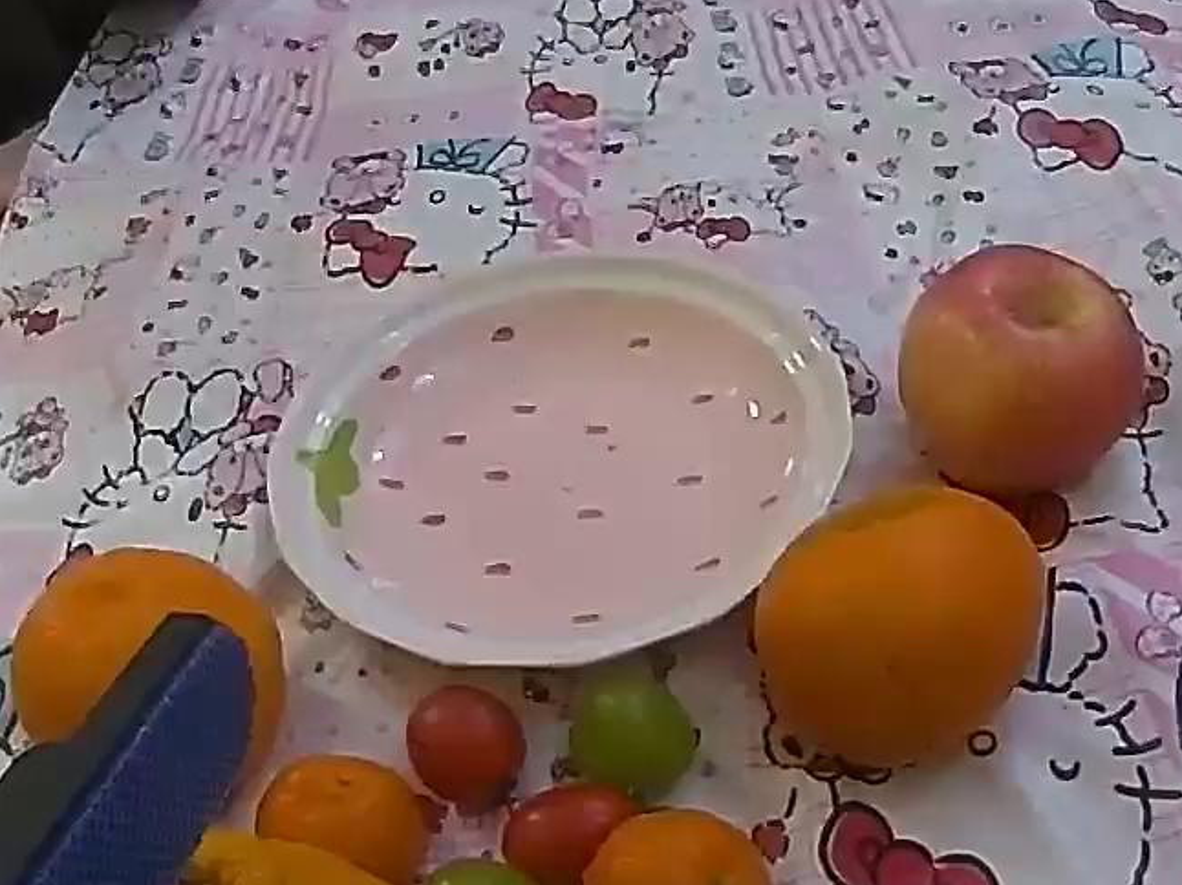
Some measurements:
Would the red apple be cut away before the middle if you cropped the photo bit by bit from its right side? Yes.
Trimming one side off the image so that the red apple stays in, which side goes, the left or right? Left.
